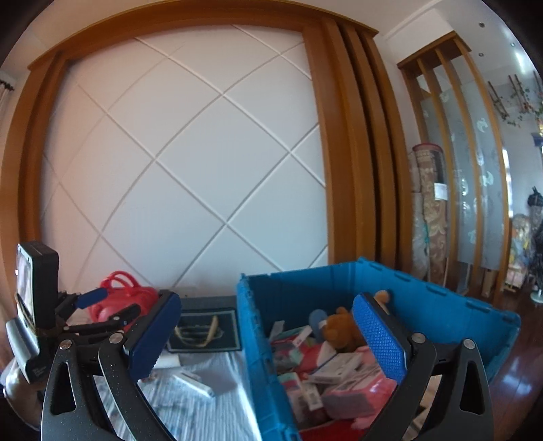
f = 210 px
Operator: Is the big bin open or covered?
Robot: Open at the top
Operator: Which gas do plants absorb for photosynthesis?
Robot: Carbon dioxide
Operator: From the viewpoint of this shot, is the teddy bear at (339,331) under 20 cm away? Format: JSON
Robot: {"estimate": false}
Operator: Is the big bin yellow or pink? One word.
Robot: Blue
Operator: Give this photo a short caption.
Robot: A robot gripper reaches toward a large bin of mixed items in a bright room.
